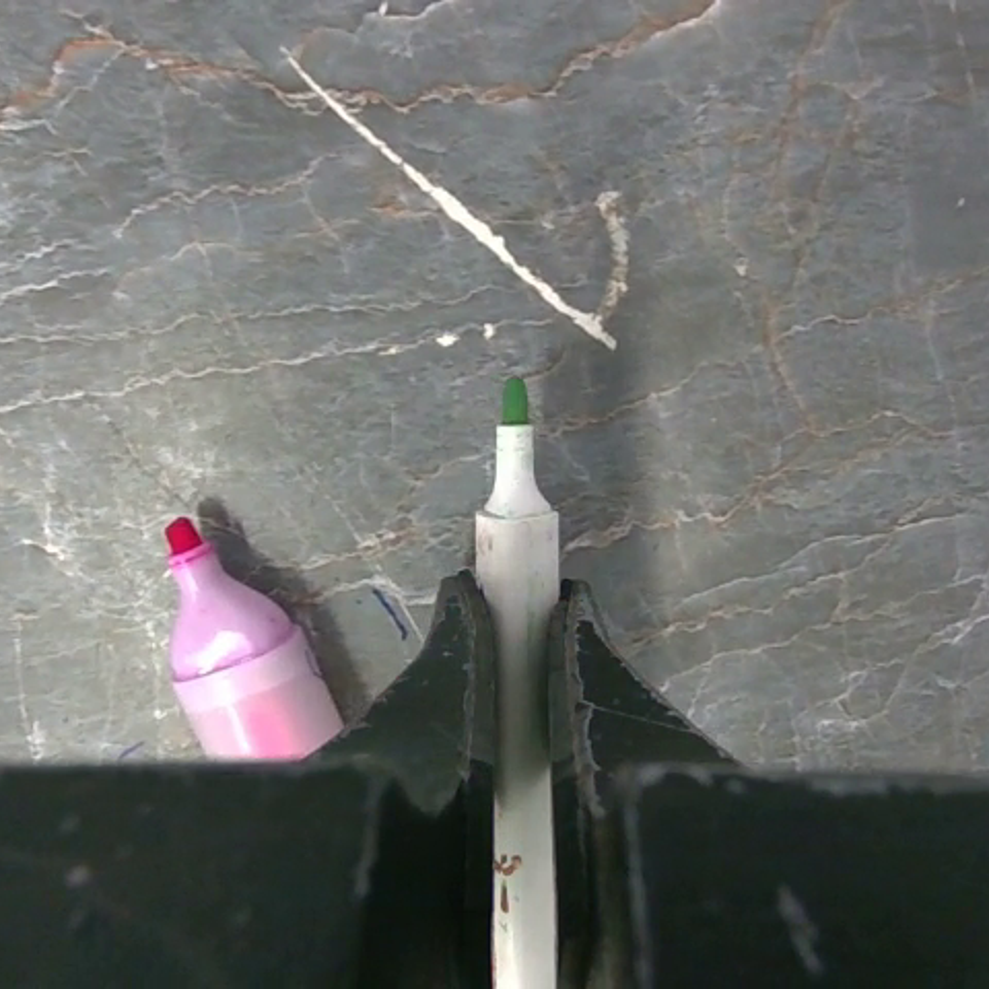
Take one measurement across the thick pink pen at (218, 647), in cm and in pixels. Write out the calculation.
Physical size ≈ 2.1 cm
Edges: (171, 669), (287, 616)
Size in pixels = √((287 - 171)² + (669 - 616)²) = 128 px
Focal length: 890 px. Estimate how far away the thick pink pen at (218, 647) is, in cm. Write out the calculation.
Depth = focal length · physical size / size in pixels = 890 · 2.1 / 128 = 14.6 cm
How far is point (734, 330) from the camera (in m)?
0.151
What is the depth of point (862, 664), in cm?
16.7
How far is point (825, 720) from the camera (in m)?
0.169
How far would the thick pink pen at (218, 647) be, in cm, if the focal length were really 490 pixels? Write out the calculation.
Depth = focal length · physical size / size in pixels = 490 · 2.1 / 128 = 8.0 cm
